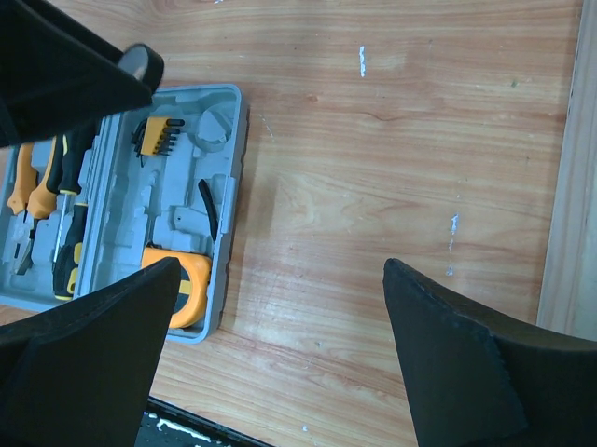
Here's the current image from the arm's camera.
depth at the spot at [76, 287]:
30.2 centimeters.
the spot at [182, 167] camera distance:
29.5 centimeters.
line length the spot at [357, 73] to the spot at [182, 167]:
15.8 centimeters.
the spot at [556, 52]–the spot at [560, 147] distance:
6.6 centimeters.
